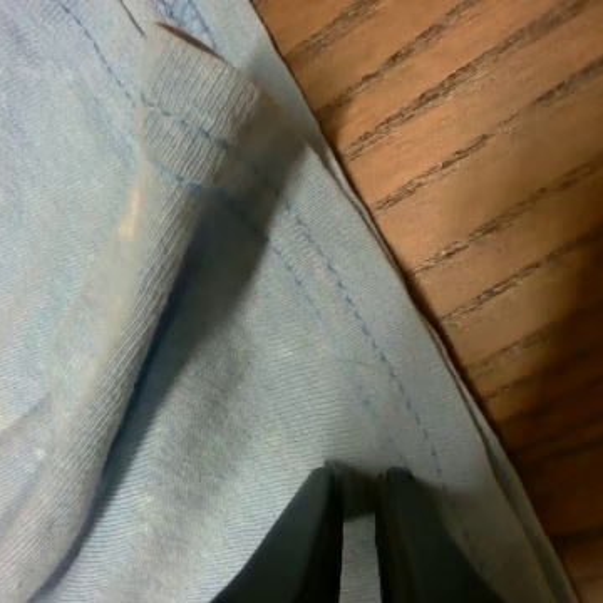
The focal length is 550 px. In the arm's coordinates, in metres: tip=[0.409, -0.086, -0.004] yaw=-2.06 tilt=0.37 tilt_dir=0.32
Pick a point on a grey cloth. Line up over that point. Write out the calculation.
Grey cloth: pixel (129, 332)
Where the gripper would land: (359, 492)
Gap right in the picture: about -0.044 m
Gap up in the picture: about 0.027 m
Picture right, in the arm's axes = (cos(yaw), sin(yaw)) = (cos(-2.06), sin(-2.06)) = (-0.470, -0.883)
Picture up, in the arm's axes = (-sin(yaw), cos(yaw)) = (0.883, -0.470)
Move = gap right * picture right + gap up * picture up = -0.044 * (-0.470, -0.883) + 0.027 * (0.883, -0.470) = (0.045, 0.026) m
Target = tip + move = (0.409, -0.086) + (0.045, 0.026) = (0.454, -0.060) m
Distance to move = sqrt(0.045^2 + 0.026^2) = 0.052 m
Already lined up (within 0.02 m)? 0.052 >= 0.02, so no
